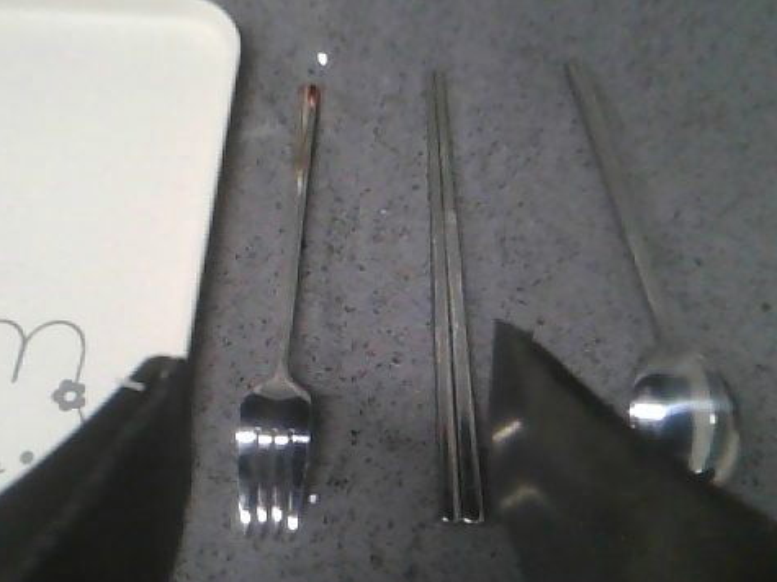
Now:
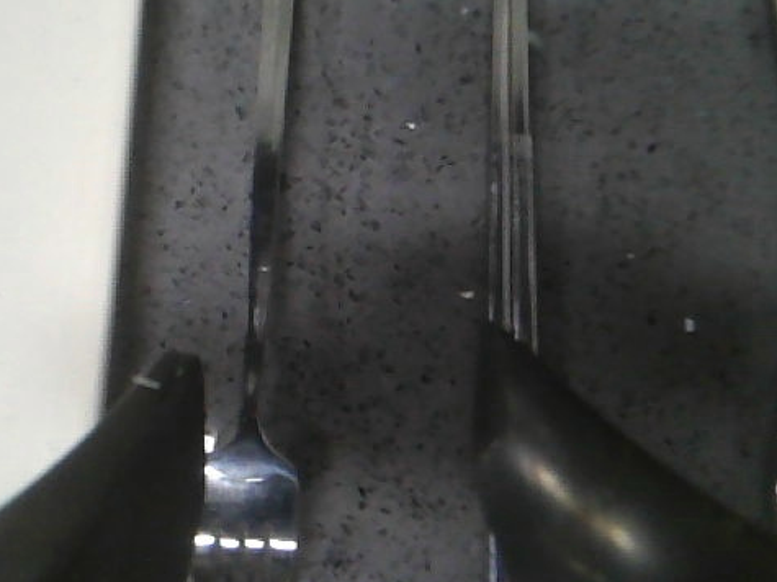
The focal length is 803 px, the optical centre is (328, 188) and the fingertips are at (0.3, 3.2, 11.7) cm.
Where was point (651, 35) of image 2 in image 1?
[525, 163]
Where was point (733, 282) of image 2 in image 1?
[591, 299]
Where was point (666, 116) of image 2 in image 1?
[538, 206]
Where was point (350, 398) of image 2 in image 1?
[346, 372]
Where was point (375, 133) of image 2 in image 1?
[361, 216]
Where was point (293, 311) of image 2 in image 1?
[309, 319]
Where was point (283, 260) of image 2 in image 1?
[303, 288]
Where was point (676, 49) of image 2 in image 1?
[540, 170]
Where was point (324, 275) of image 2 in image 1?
[329, 297]
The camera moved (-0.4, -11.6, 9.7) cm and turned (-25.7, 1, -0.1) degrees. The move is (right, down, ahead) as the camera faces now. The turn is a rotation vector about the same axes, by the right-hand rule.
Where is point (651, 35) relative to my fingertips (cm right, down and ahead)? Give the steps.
In image 1: (525, 163)
Lens distortion: small
Corrected for the turn = (525, 163) rotated by (25.7, -1, 0.1) degrees = (534, -228)
Parallax in y = -228 - 35 = -263 px
Pixels from centre = -228 - 188 = -416 px
Depth = (focal length * move down - pixels from centre * move ahead) / parallax = (803 * (-11.6) - (-416) * 9.7) / (-263) = (-9314.8 - (-4035.2)) / (-263) = -5279.6 / (-263) = 20.1 cm
Right of the camera = (x - centre x) * depth / focal length = (651 - 328) * 20.1 / 803 = 8.1 cm
Down from the camera = (y - centre y) * depth / focal length = (35 - 188) * 20.1 / 803 = -3.8 cm
Offset = (right, down, depth) - fingertips = (8.1, -3.8, 20.1) - (0.3, 3.2, 11.7) = (7.8, -7.0, 8.4) cm
Is that point where the fingertips would close? no
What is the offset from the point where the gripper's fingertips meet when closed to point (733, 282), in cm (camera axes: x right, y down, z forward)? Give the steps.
In image 1: (591, 299)
Lens distortion: small
Corrected for the turn = (591, 299) rotated by (25.7, -1, 0.1) degrees = (586, -69)
Parallax in y = -69 - 282 = -351 px
Pixels from centre = -69 - 188 = -257 px
Depth = (focal length * move down - pixels from centre * move ahead) / parallax = (803 * (-11.6) - (-257) * 9.7) / (-351) = (-9314.8 - (-2492.9)) / (-351) = -6821.9 / (-351) = 19.4 cm
Right of the camera = (x - centre x) * depth / focal length = (733 - 328) * 19.4 / 803 = 9.8 cm
Down from the camera = (y - centre y) * depth / focal length = (282 - 188) * 19.4 / 803 = 2.3 cm
Offset = (right, down, depth) - fingertips = (9.8, 2.3, 19.4) - (0.3, 3.2, 11.7) = (9.5, -0.9, 7.7) cm
Is that point where the fingertips would close? no
